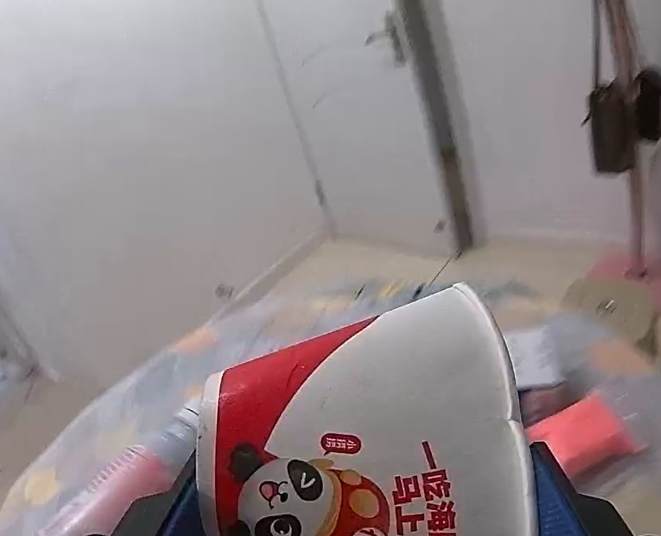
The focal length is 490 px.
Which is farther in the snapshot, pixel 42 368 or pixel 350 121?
pixel 42 368

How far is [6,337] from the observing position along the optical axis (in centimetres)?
219.2

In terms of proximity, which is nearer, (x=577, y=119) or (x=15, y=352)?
(x=577, y=119)

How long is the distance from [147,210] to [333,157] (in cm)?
83.5

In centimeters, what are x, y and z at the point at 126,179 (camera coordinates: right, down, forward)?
(-73.6, -33.4, 163.8)

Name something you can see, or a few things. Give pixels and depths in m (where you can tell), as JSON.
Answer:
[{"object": "bottle", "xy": [124, 482], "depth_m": 0.159}, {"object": "milk carton", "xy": [536, 359]}, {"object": "pink packet", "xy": [587, 442], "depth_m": 0.230}]

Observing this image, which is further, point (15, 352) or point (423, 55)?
point (15, 352)

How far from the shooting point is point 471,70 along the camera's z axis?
159.0 centimetres

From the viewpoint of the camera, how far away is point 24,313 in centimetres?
169.0

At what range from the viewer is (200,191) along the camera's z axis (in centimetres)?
187.1

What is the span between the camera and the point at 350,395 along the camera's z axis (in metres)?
0.103

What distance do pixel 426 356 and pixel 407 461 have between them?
0.024 meters

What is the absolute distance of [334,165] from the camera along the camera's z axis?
83.95 inches

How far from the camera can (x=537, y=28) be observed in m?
1.354

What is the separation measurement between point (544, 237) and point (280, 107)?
4.082ft

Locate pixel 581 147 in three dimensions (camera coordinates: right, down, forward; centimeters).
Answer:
(84.0, -43.7, 148.1)

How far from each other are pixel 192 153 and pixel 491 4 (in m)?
1.214

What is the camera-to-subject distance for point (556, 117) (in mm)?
1483
